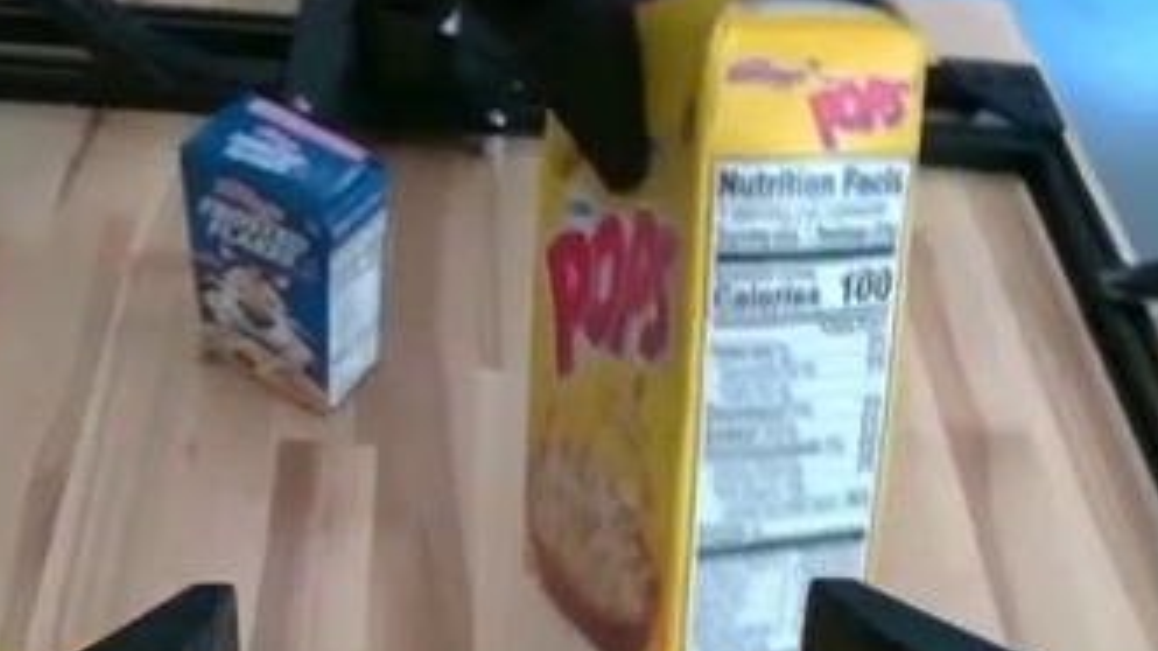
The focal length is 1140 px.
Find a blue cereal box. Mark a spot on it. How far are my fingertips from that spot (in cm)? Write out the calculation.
Where the fingertips would meet: at (538, 625), depth ≈ 10.9 cm
Blue cereal box: at (285, 187), depth ≈ 43.0 cm
Forward = object depth − fingertip depth = 43.0 − 10.9 = 32.1 cm
Right of the fingertips ≈ -6.5 cm
Down from the fingertips ≈ -11.1 cm
Distance = √(forward² + right² + down²) = √(32.1² + (-6.5)² + (-11.1)²) = 34.6 cm
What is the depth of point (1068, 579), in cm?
49.3
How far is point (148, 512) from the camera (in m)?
0.48
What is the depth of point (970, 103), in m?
0.67
